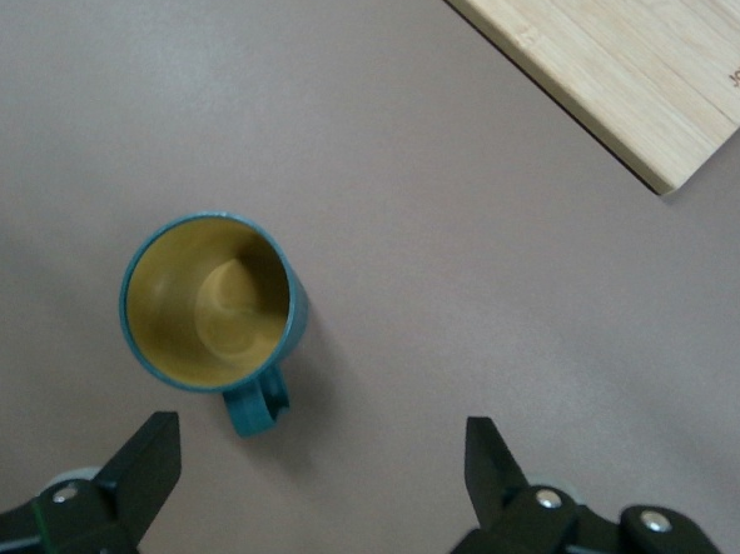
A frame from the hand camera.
- To slide the wooden cutting board near [635, 40] toward the centre of the photo, which side of it should you push on, left or right?
- right
- Assuming grippers parked at each side edge of the image and the closer one picks things up, will the right gripper pick up the wooden cutting board near [635, 40]?
- yes
